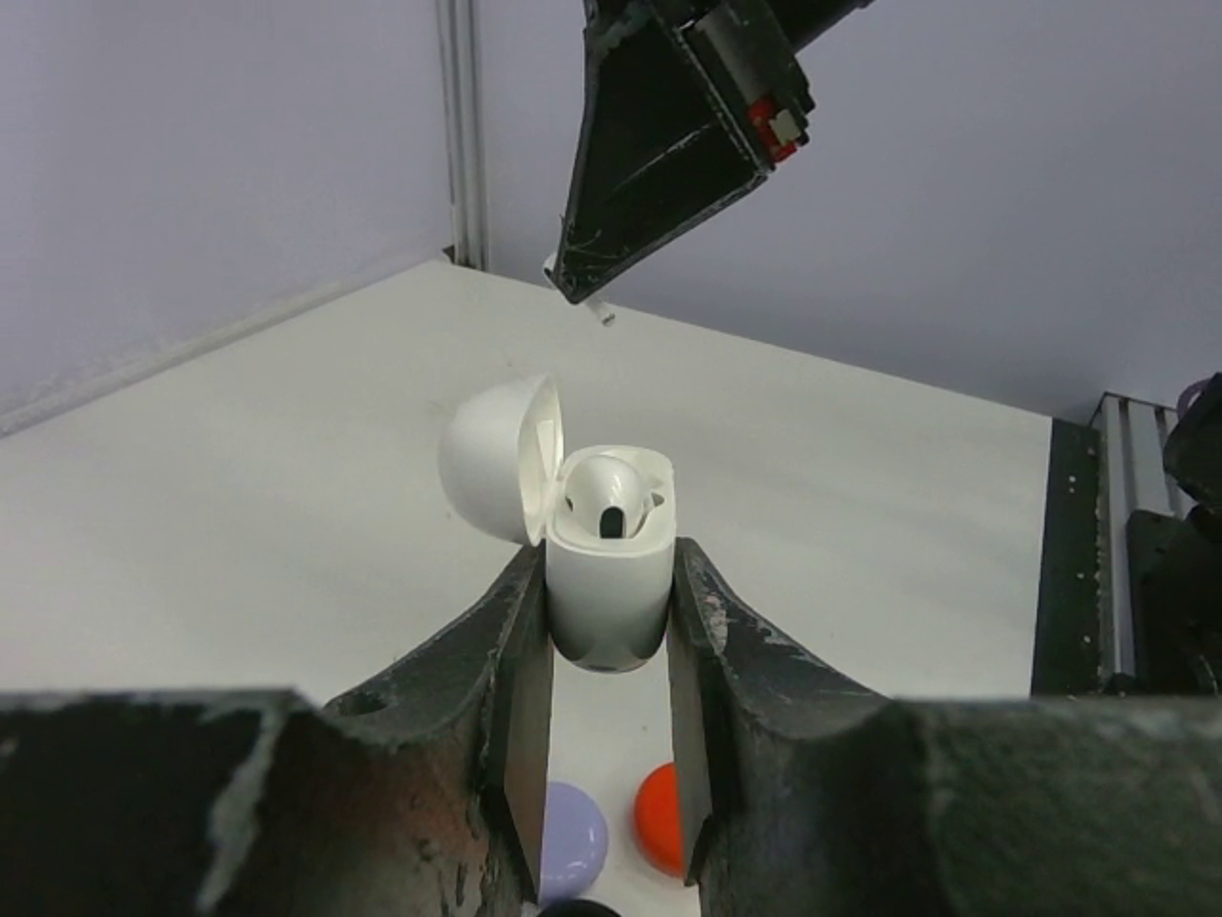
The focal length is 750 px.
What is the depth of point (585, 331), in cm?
75.5
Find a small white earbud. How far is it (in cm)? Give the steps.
Pixel: (608, 497)
Endpoints: (580, 525), (635, 469)
Size in pixels = sqrt((635 - 580)^2 + (525 - 469)^2) = 78 px
Physical size: about 1.3 cm
Depth = focal length * physical size / size in pixels = 750 * 1.3 / 78 = 12.5 cm
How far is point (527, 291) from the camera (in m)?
0.84
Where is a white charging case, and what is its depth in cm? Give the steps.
Pixel: (503, 463)
Endpoints: (490, 388), (665, 625)
Size in pixels = sqrt((665 - 490)^2 + (625 - 388)^2) = 295 px
Physical size: about 4.7 cm
Depth = focal length * physical size / size in pixels = 750 * 4.7 / 295 = 11.9 cm
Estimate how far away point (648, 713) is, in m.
0.37
